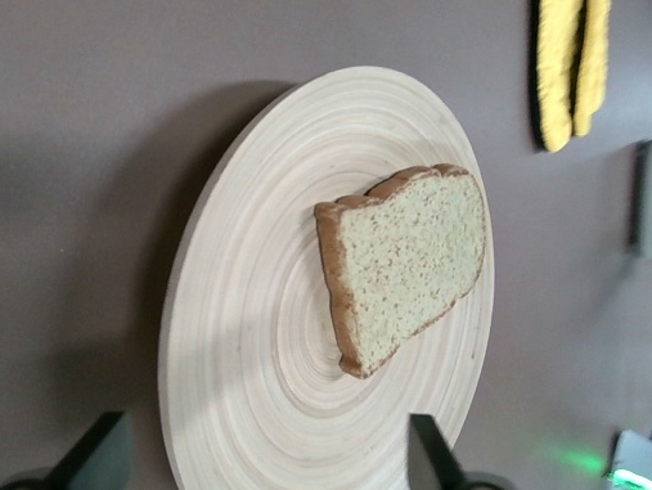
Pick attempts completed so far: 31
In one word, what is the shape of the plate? Round
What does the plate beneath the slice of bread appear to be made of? Light-coloured wood or bamboo
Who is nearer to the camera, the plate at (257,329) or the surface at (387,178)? the plate at (257,329)
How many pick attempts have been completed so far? A total of 31 pick attempts have been completed so far.
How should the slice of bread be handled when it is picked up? Gently, without squeezing it
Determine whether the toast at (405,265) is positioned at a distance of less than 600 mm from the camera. yes
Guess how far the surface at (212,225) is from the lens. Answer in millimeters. 216 mm
